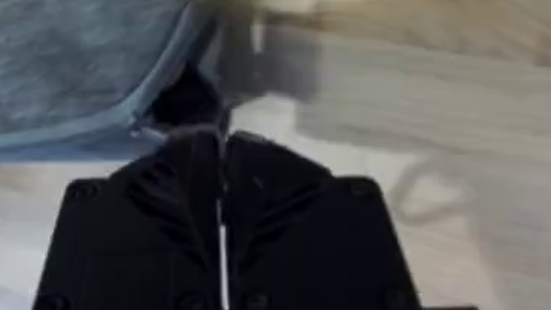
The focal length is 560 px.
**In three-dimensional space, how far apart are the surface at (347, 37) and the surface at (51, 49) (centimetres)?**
12.9 cm or so.

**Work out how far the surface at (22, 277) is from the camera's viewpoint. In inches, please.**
15.4 in from the camera.

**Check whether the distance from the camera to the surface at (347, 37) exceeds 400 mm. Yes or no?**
no

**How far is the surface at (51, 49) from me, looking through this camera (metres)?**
Around 0.225 m.

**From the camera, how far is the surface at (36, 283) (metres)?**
I'd say 0.392 m.

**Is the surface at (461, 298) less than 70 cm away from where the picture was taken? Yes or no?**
yes

